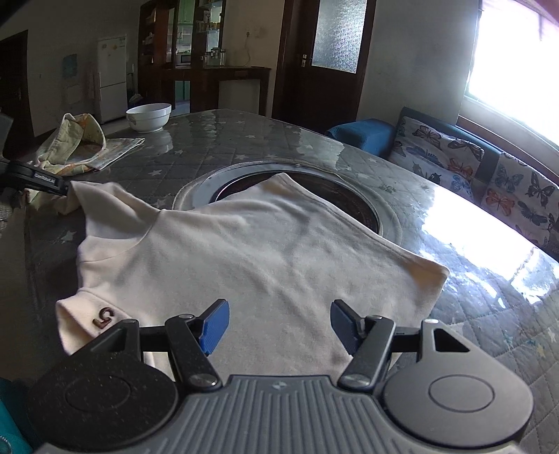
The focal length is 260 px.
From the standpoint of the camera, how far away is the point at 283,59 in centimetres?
198.2

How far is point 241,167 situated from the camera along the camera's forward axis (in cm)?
44.1

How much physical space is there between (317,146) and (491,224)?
0.430 metres

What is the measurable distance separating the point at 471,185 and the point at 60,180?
6.253 ft

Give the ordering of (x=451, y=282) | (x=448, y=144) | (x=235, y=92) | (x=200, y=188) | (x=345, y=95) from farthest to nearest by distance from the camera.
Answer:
1. (x=235, y=92)
2. (x=345, y=95)
3. (x=448, y=144)
4. (x=200, y=188)
5. (x=451, y=282)

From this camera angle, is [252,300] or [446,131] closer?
[252,300]

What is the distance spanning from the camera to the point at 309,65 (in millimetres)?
2084

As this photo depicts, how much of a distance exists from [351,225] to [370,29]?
201.3cm

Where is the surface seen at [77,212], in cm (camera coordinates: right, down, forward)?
(-29.7, -4.4, 29.4)

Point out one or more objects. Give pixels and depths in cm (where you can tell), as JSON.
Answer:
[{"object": "round dark inset", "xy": [356, 203], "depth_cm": 38.9}, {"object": "butterfly-patterned bench cushion", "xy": [517, 195]}, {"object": "cream T-shirt", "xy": [252, 251], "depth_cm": 27.0}]

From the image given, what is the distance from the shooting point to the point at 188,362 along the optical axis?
0.062 meters

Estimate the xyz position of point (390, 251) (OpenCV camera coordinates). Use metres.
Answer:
(0.130, 0.011, 0.287)

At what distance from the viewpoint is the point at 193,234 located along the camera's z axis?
276 mm

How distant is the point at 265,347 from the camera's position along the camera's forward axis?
7.30 inches

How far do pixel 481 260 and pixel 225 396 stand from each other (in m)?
0.410

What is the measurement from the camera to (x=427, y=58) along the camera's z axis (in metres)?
1.275

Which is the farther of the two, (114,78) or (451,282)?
(114,78)

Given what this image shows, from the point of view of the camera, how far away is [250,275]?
24.1 centimetres
